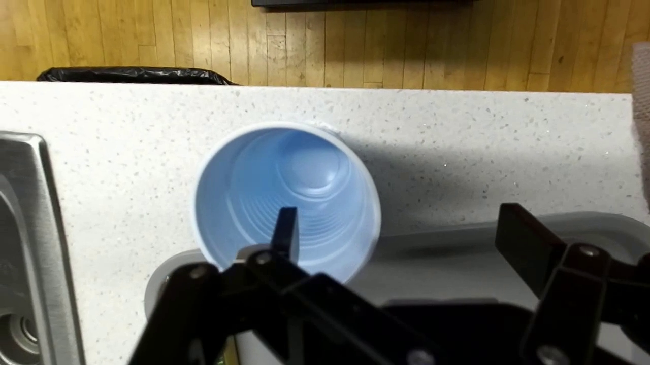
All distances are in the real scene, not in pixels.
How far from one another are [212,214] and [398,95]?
14.9 centimetres

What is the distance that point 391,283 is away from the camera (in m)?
0.295

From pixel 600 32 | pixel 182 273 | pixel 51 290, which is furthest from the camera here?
pixel 600 32

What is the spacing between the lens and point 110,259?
31.7 cm

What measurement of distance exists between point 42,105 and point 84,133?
0.125 feet

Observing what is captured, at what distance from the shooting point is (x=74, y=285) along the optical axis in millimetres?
327

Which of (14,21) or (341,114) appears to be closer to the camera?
(341,114)

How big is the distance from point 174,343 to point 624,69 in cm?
125.8

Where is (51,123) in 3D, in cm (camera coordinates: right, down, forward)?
(-21.8, -4.7, 29.5)

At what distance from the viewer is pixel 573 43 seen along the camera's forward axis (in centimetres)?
98.0

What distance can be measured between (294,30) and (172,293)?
1043 millimetres

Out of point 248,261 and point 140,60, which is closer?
point 248,261

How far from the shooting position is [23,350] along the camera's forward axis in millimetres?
349

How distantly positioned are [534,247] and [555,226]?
0.158 meters

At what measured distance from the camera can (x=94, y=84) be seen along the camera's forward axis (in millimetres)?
284

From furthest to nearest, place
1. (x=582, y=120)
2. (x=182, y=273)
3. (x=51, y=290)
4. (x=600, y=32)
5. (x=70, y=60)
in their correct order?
1. (x=70, y=60)
2. (x=600, y=32)
3. (x=51, y=290)
4. (x=582, y=120)
5. (x=182, y=273)

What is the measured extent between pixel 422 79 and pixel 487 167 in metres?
0.832

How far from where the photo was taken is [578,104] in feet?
0.835

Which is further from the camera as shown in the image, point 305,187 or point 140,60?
point 140,60

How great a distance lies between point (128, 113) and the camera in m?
0.285

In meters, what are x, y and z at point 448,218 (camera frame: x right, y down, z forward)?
(0.091, 0.027, 0.281)

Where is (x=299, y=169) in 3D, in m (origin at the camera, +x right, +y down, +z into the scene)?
(-0.021, -0.010, 0.280)

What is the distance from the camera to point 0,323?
34.4 centimetres
